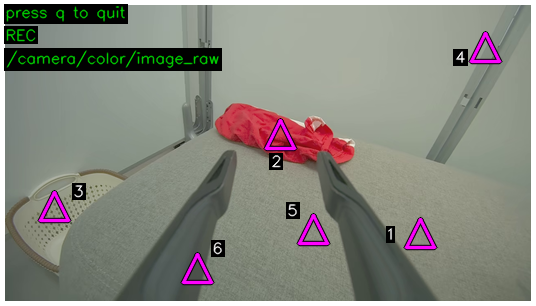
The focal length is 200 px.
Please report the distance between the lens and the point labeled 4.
22 in

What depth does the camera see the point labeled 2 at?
15 in

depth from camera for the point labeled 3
21 in

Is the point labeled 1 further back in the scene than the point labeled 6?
yep

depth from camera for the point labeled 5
10 in

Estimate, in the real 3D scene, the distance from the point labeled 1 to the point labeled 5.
6 in

